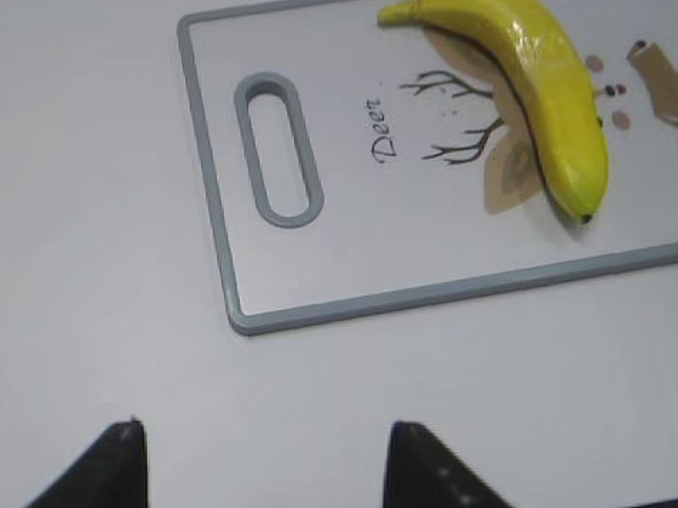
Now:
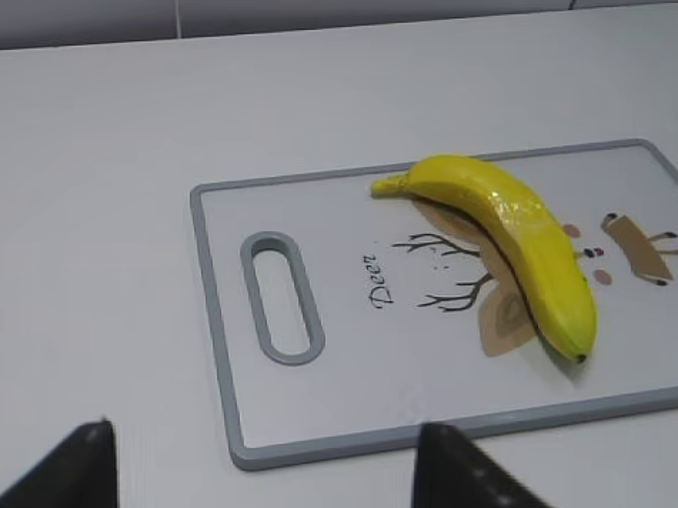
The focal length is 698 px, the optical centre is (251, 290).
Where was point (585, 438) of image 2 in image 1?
[581, 297]
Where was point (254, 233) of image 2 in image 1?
[249, 75]
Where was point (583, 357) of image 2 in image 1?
[588, 217]
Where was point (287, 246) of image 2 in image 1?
[285, 90]
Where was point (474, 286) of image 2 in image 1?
[483, 133]
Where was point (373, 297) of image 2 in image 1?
[375, 150]
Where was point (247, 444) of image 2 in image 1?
[245, 311]
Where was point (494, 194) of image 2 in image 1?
[515, 26]
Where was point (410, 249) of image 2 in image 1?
[418, 90]
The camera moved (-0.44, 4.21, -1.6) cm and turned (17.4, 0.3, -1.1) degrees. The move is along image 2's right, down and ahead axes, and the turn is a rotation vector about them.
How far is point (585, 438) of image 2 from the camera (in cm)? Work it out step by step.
Match in image 1: (581, 297)
Lens distortion: small
Without the rotation = (581, 297) rotated by (-17.4, -0.3, 1.1) degrees = (591, 523)
Disparity in y = 523 - 438 = 85 px
Pixels from centre = 523 - 290 = 233 px
Depth = (focal length × move down - pixels from centre × move ahead) / disparity = (698 × 4.21 - 233 × (-1.6)) / 85 = (2938.58 - (-372.8)) / 85 = 3311.38 / 85 = 39.0 cm
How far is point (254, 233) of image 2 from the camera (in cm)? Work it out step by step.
Match in image 1: (249, 75)
Lens distortion: small
Without the rotation = (249, 75) rotated by (-17.4, -0.3, 1.1) degrees = (247, 293)
Disparity in y = 293 - 233 = 60 px
Pixels from centre = 293 - 290 = 3 px
Depth = (focal length × move down - pixels from centre × move ahead) / disparity = (698 × 4.21 - 3 × (-1.6)) / 60 = (2938.58 - (-4.8)) / 60 = 2943.38 / 60 = 49.1 cm
